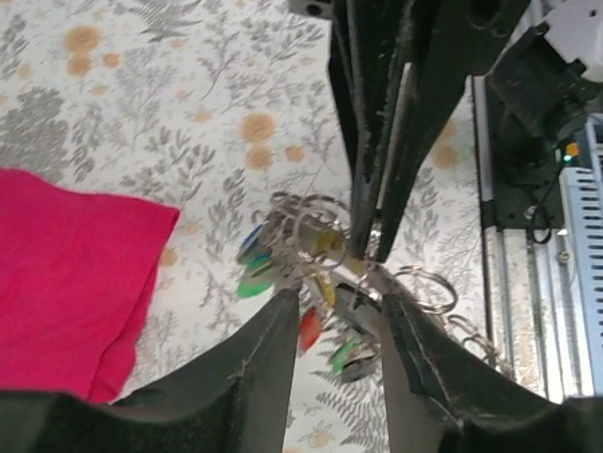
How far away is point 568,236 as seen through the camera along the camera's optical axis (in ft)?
1.659

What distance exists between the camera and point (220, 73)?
0.632 meters

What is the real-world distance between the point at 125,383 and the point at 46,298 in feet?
0.372

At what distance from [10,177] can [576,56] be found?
56.4cm

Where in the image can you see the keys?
(308,327)

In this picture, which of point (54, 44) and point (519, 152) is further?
point (54, 44)

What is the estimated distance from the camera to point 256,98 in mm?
611

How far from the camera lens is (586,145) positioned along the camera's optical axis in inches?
21.64

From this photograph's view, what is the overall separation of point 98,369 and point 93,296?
2.72 inches

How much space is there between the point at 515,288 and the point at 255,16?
453 mm

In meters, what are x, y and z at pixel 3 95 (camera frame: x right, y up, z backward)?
(-0.350, 0.154, -0.647)

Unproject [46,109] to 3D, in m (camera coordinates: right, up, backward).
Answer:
(-0.295, 0.136, -0.632)

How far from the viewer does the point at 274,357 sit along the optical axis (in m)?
0.102

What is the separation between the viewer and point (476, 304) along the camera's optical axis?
1.600ft

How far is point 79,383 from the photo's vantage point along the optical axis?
0.475 metres

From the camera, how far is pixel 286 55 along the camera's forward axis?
2.080ft

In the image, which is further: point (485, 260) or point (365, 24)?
point (485, 260)

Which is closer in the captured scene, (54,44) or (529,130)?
(529,130)
